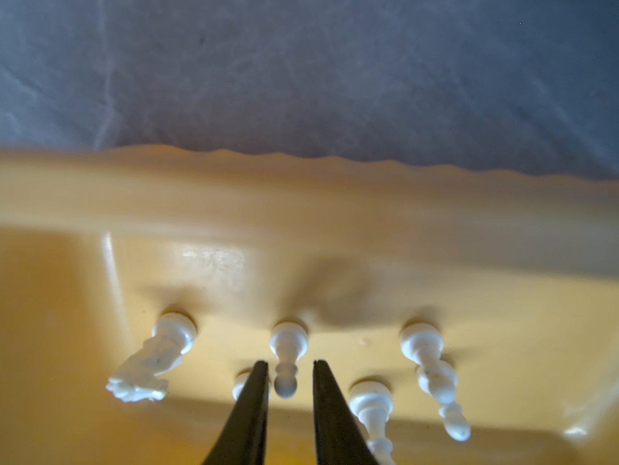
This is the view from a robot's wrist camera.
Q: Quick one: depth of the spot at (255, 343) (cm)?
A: 11.4
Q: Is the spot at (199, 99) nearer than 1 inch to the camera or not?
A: no
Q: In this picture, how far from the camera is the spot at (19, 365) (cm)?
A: 7.5
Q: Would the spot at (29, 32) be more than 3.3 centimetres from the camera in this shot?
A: yes
